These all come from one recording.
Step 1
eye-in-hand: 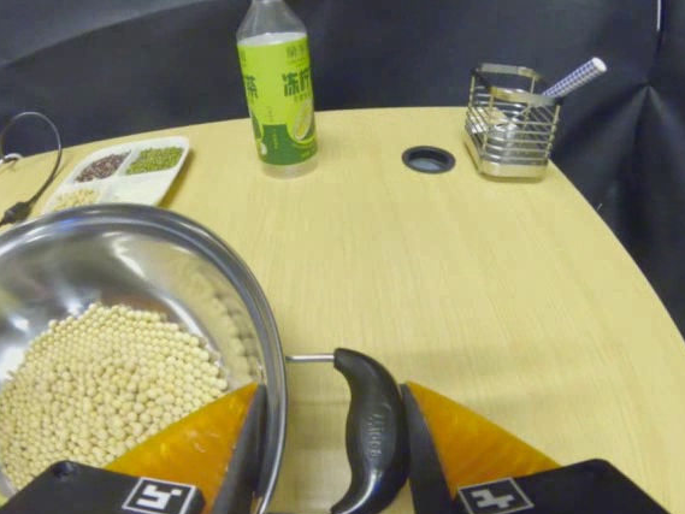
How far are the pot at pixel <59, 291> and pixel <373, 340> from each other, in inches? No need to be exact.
8

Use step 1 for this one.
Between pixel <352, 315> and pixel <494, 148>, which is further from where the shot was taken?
pixel <494, 148>

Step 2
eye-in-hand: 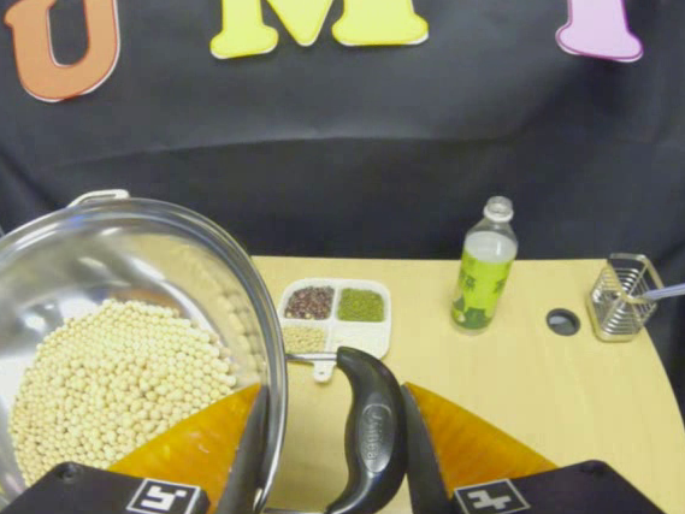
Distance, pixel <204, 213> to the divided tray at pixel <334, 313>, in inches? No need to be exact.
15

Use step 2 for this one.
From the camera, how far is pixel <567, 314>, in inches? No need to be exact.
20

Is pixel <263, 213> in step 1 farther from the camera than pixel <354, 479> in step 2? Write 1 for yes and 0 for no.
1

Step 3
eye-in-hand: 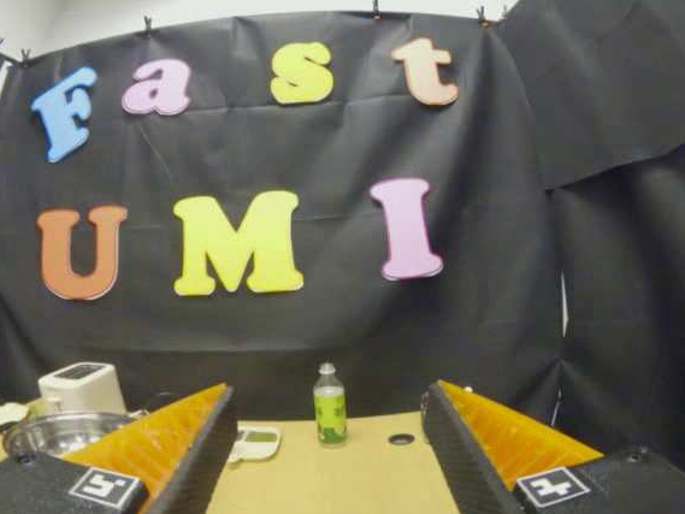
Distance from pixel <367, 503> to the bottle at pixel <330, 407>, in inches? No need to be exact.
9

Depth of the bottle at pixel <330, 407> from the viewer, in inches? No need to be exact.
27

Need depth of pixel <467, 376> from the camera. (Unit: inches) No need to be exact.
40

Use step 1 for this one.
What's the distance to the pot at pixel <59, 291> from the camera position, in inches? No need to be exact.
8

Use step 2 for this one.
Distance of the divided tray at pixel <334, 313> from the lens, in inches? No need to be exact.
21

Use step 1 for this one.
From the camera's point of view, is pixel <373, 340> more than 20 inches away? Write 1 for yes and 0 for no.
0

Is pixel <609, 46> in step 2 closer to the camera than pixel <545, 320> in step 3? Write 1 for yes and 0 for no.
1

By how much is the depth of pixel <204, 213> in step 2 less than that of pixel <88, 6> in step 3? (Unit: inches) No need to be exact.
13

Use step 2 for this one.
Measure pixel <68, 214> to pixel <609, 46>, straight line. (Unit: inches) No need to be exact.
30

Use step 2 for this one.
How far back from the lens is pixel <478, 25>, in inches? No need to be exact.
19

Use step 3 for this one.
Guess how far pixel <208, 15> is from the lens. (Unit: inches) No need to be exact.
44

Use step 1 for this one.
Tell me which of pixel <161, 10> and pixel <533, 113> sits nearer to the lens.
pixel <533, 113>

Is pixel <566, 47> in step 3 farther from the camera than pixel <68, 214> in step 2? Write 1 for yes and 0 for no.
1

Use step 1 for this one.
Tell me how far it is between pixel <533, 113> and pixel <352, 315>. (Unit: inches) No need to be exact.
10

